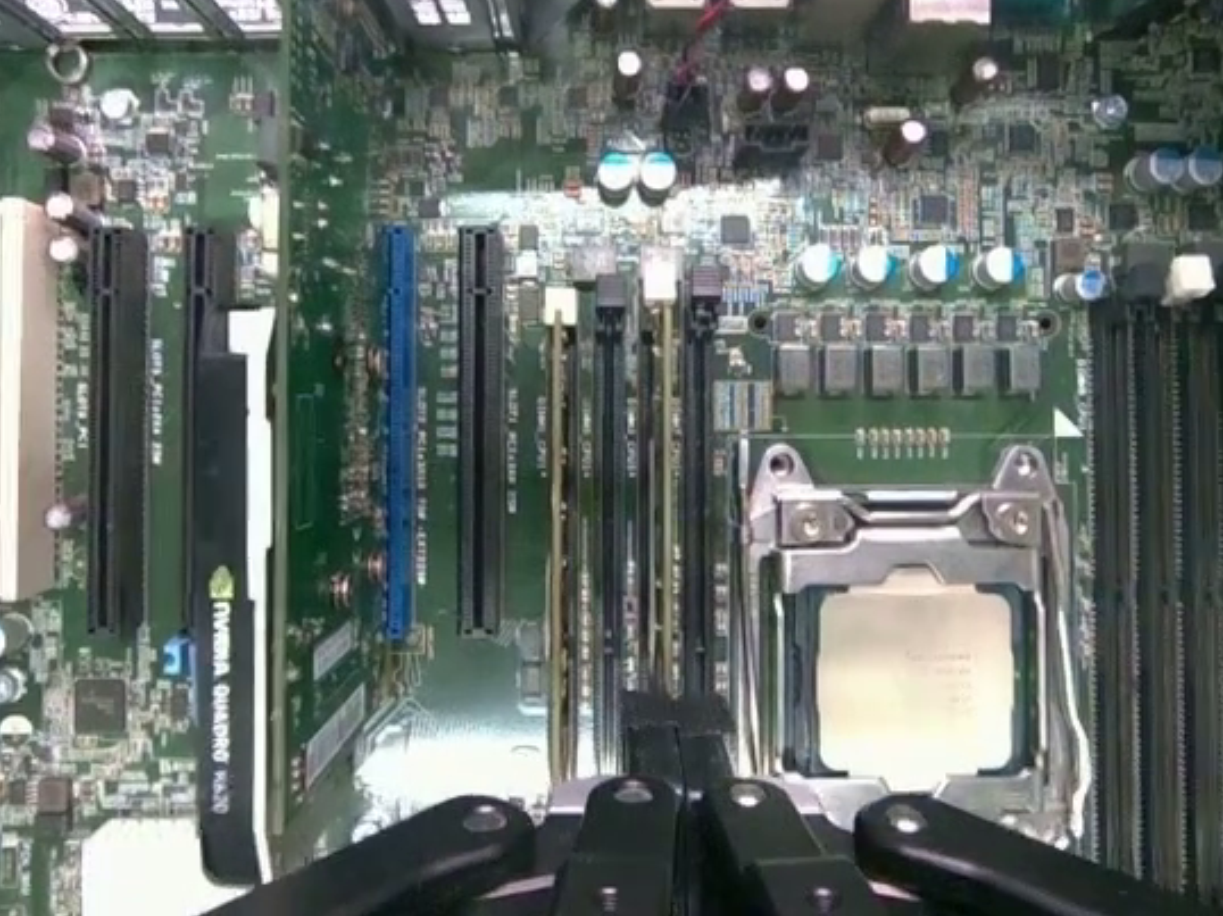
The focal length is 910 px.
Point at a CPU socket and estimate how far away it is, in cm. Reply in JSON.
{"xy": [908, 635], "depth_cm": 19.7}
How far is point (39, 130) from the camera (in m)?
0.193
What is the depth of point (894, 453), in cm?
20.5
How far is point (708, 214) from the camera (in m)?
0.207
